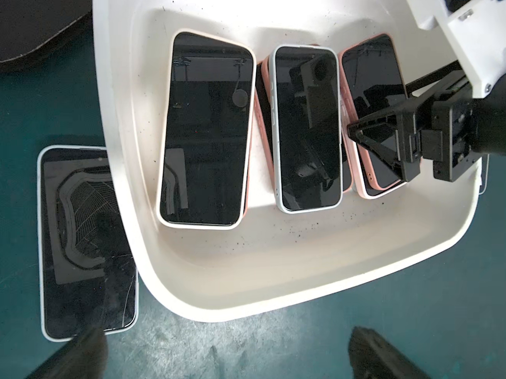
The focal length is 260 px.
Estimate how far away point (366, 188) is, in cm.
28.9
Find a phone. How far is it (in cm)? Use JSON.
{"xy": [203, 174], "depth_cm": 21.4}
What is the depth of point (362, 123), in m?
0.256
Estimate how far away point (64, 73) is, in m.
0.212
